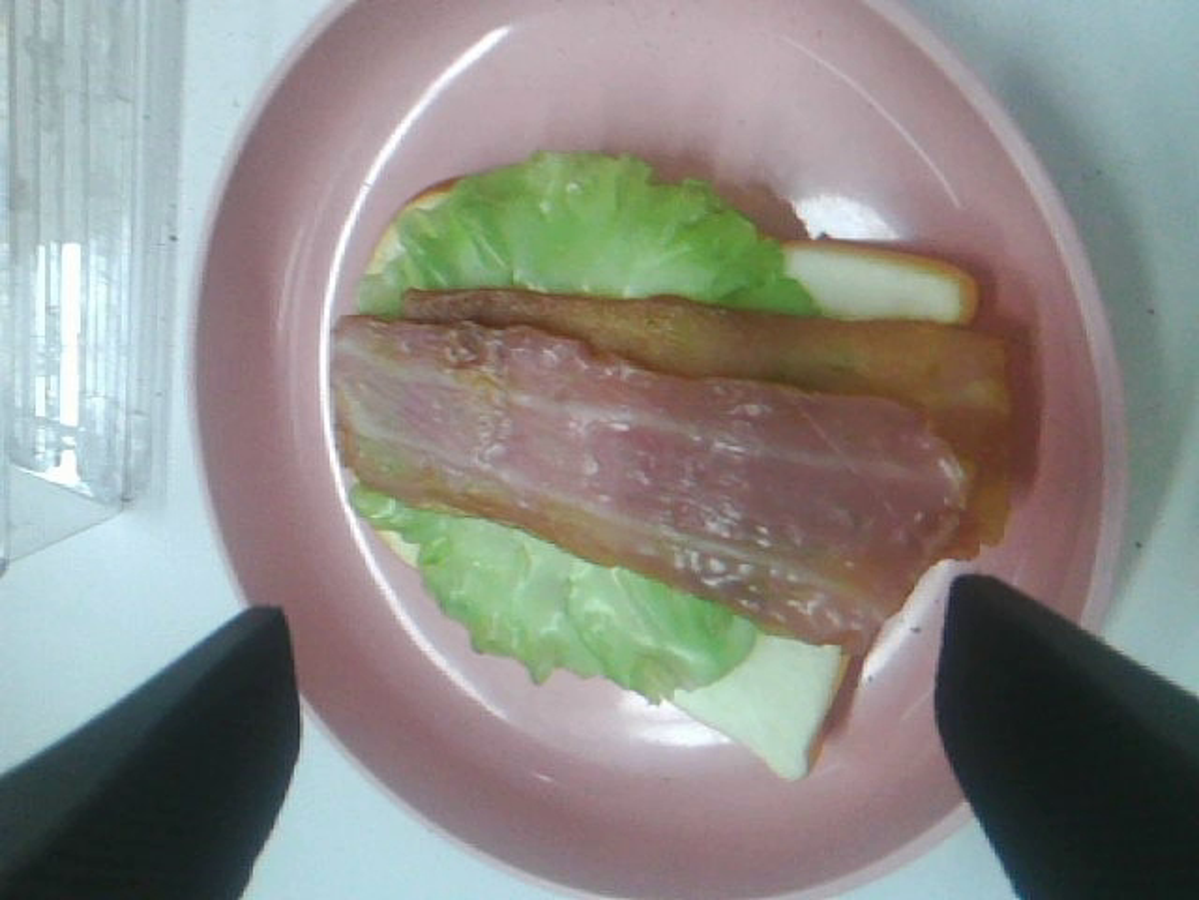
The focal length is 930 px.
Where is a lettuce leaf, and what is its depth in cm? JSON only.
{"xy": [572, 224], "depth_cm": 19.0}
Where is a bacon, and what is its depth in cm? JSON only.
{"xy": [797, 507], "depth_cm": 17.3}
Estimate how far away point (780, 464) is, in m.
0.173
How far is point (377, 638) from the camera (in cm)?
24.3
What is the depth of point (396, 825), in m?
0.279
